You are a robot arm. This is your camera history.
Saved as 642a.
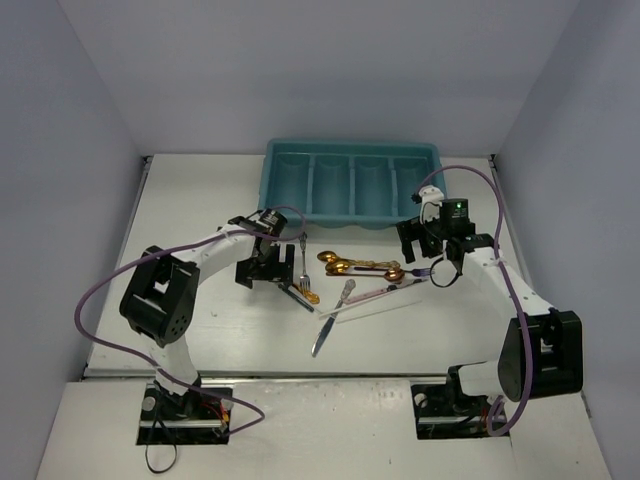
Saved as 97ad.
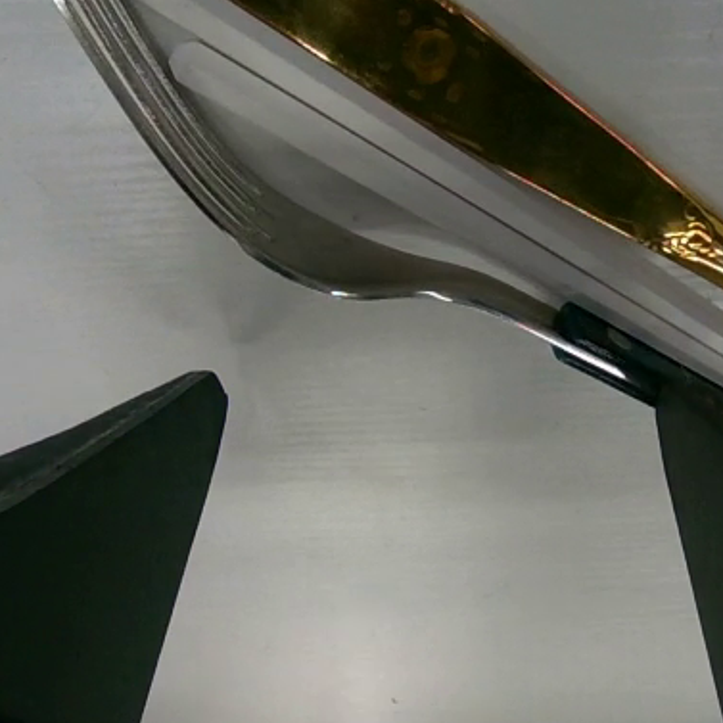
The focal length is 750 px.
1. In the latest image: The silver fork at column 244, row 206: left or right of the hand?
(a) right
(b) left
(b)
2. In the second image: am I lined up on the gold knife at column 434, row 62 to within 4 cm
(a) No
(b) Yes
(a)
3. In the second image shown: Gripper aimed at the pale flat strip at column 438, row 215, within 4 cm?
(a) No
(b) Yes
(b)
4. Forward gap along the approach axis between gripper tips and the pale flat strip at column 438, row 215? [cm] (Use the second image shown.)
1.8 cm
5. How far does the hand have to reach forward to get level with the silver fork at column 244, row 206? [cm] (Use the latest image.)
1.7 cm
